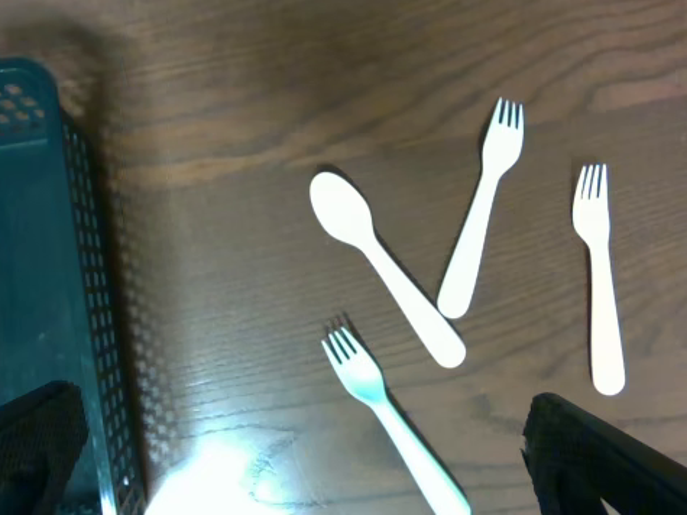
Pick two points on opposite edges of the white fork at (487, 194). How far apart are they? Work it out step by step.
Actual size ≈ 15.8 cm
Endpoints: (451, 318), (515, 103)
Size in pixels = √((515 − 451)² + (318 − 103)²) = 224 px
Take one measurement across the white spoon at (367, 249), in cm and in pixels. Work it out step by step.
Actual size ≈ 15.7 cm
Endpoints: (317, 176), (449, 366)
Size in pixels = √((449 − 317)² + (366 − 176)²) = 231 px
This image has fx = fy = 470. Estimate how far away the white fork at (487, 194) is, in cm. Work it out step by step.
Depth = focal length × actual size ÷ size in pixels = 470 × 15.8 ÷ 224 = 33.2 cm
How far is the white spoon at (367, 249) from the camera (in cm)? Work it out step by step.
Depth = focal length × actual size ÷ size in pixels = 470 × 15.7 ÷ 231 = 31.9 cm
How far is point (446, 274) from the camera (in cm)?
32.6
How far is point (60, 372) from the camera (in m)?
0.31
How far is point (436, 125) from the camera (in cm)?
33.1
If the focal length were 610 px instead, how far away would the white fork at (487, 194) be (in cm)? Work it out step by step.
Depth = focal length × actual size ÷ size in pixels = 610 × 15.8 ÷ 224 = 43.0 cm
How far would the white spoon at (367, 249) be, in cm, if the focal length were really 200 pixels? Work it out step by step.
Depth = focal length × actual size ÷ size in pixels = 200 × 15.7 ÷ 231 = 13.6 cm
